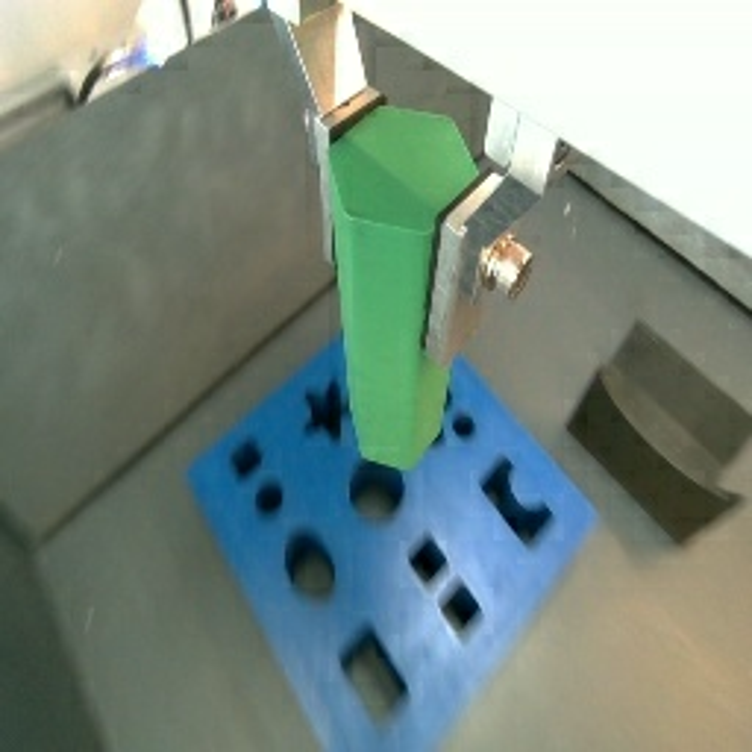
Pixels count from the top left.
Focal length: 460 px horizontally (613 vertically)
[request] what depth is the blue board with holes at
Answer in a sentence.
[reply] In camera coordinates, the blue board with holes has a depth of 13in.
